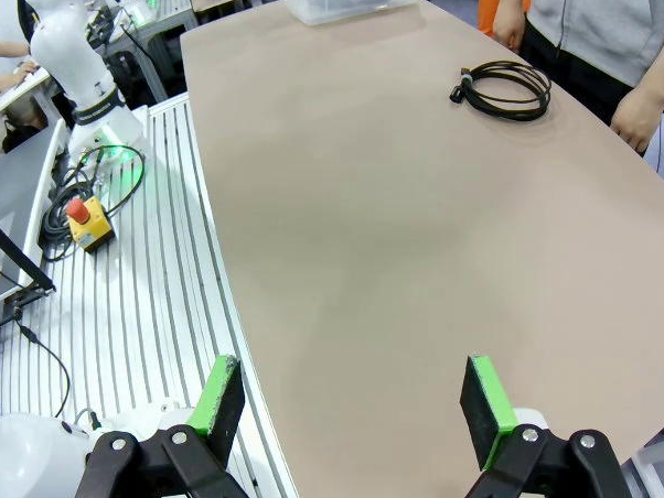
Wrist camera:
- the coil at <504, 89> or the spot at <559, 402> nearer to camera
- Pretty sure it's the spot at <559, 402>.
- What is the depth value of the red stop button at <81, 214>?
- 64.0 cm.
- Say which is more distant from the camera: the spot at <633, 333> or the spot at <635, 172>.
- The farther one is the spot at <635, 172>.
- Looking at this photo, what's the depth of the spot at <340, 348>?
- The camera is 36.7 cm from the spot at <340, 348>.
